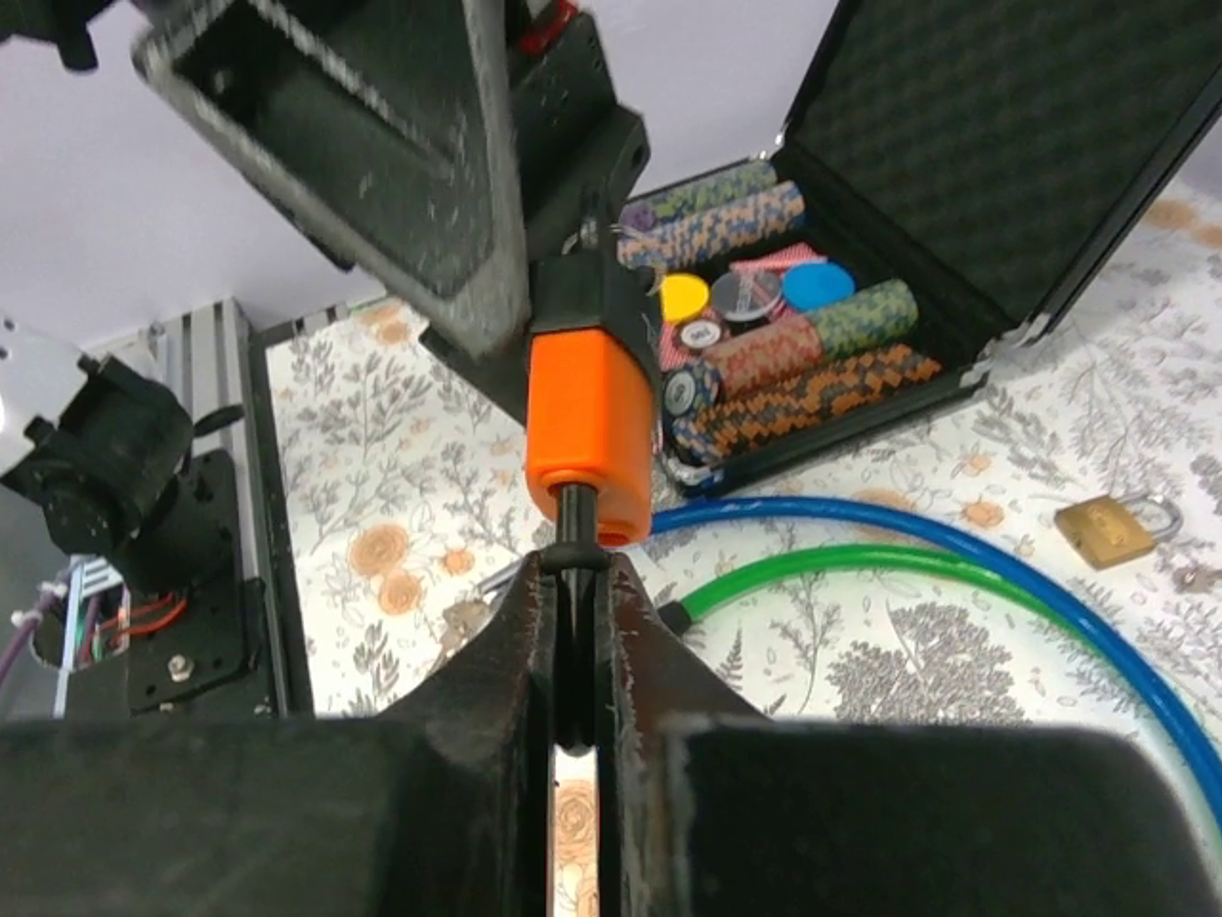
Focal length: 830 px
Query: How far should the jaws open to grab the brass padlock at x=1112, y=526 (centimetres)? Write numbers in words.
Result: Four centimetres
